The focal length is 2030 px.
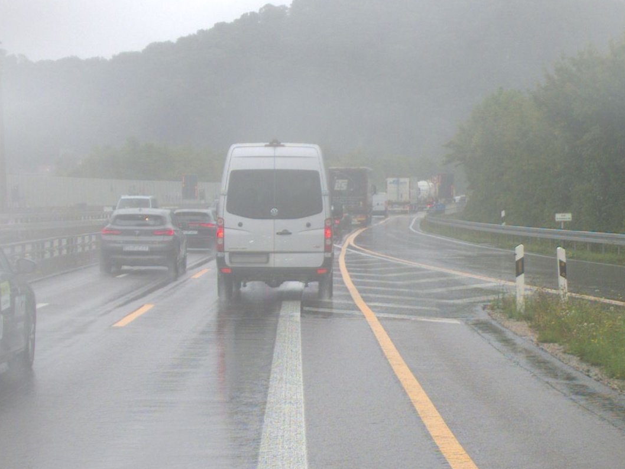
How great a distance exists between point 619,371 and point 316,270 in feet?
46.0

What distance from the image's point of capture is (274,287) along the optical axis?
33303 millimetres

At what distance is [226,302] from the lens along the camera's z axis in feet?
110

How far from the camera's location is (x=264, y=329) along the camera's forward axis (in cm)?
3324

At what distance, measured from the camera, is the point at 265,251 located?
33244 millimetres

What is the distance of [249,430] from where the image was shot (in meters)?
33.2

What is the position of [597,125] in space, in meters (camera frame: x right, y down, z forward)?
(11.25, -4.28, 80.15)

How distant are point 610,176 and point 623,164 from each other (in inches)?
166

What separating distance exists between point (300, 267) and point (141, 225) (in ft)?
42.0

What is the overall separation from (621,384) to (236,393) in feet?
49.9

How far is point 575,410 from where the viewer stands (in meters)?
15.9

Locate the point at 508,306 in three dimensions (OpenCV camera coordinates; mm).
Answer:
(3107, 1133, 32206)

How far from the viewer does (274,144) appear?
33341 mm

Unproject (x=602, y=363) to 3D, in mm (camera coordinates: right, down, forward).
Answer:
(2976, 1312, 20807)

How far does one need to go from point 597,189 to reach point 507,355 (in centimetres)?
5777

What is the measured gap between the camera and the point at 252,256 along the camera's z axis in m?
33.1

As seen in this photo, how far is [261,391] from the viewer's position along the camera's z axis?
3323cm

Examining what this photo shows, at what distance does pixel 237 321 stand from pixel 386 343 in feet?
33.5
